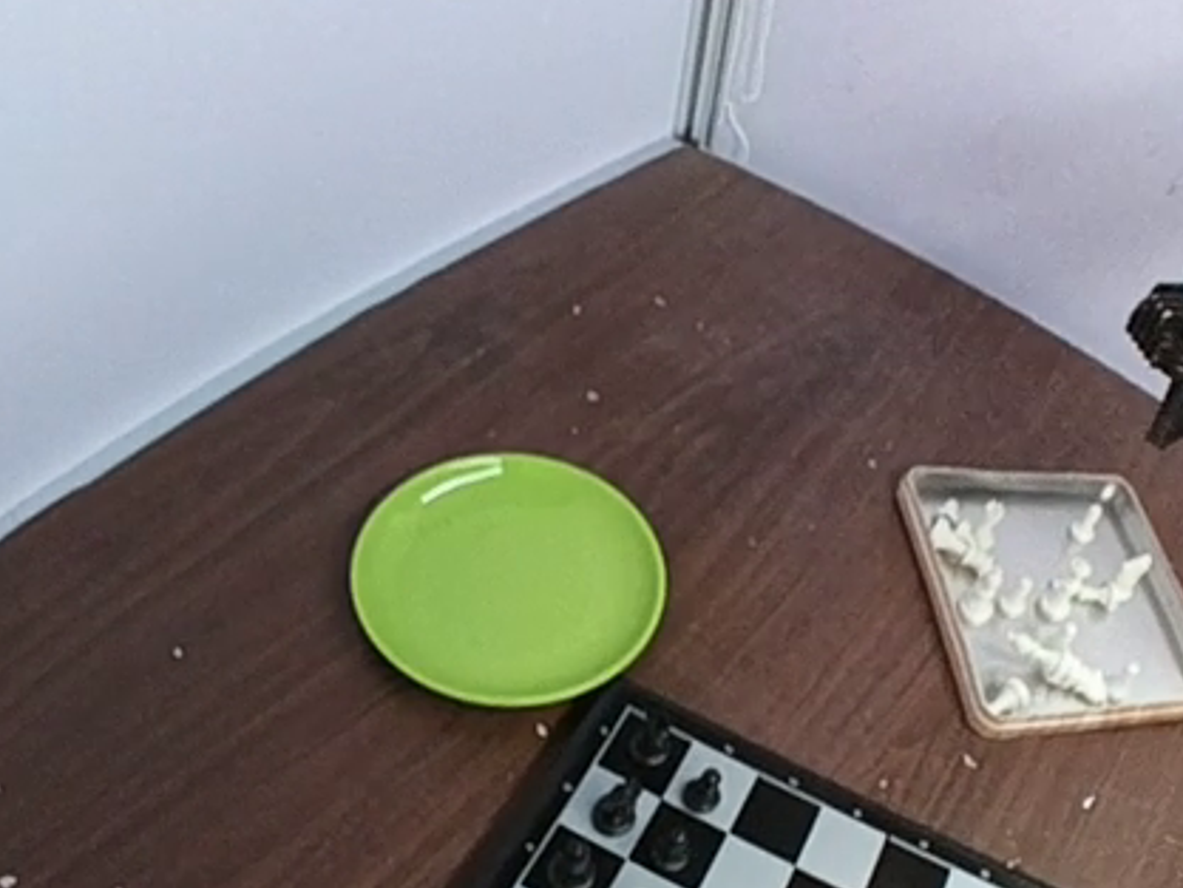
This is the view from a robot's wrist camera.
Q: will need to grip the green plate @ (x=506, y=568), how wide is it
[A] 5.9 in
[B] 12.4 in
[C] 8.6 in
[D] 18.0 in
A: A
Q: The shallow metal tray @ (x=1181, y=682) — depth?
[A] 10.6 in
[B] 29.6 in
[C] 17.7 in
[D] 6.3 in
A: C
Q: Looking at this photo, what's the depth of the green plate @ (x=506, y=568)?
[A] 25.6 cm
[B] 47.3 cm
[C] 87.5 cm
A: B
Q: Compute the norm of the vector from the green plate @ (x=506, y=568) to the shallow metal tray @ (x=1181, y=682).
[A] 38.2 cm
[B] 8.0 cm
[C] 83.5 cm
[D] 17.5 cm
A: A
